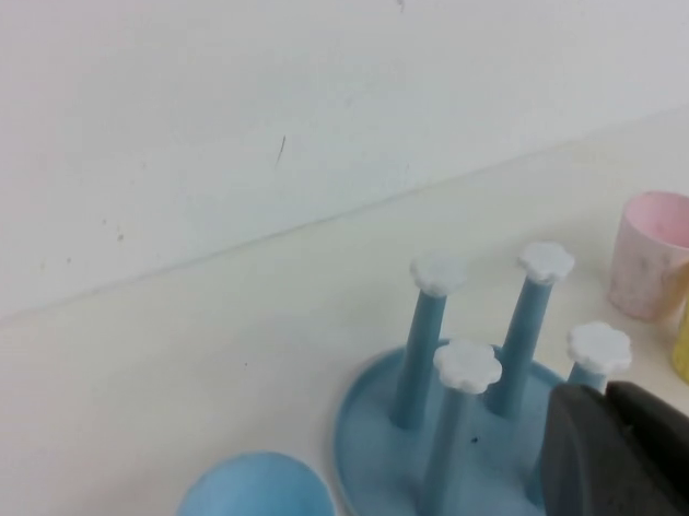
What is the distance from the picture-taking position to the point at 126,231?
21.97 inches

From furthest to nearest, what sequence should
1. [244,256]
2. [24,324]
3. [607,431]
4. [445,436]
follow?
[244,256]
[24,324]
[445,436]
[607,431]

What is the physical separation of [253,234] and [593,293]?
32.3 cm

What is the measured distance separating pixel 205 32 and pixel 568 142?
496 millimetres

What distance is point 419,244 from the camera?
663 millimetres

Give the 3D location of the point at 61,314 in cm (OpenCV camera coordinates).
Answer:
(-23.9, 4.8, 56.1)

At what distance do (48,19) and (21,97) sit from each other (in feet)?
0.19

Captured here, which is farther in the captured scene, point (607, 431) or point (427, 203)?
point (427, 203)

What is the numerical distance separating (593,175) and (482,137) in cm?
15.5

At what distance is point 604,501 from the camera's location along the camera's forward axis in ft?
0.25

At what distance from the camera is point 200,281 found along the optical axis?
0.60 metres

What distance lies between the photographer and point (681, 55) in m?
0.83

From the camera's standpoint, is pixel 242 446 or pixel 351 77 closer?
pixel 242 446

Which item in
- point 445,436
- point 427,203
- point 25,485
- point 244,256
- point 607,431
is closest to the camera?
point 607,431

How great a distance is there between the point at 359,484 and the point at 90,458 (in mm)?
185

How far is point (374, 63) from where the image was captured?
595 millimetres

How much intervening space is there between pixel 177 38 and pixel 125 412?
10.97 inches

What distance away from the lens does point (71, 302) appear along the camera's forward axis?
572 mm

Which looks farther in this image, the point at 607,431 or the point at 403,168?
the point at 403,168

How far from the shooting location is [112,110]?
49.5 centimetres

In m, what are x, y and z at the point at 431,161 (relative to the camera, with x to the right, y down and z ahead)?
(0.092, -0.103, 0.704)

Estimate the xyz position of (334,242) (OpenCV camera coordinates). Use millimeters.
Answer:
(-10, -16, 659)

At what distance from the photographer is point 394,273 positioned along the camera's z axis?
625 mm
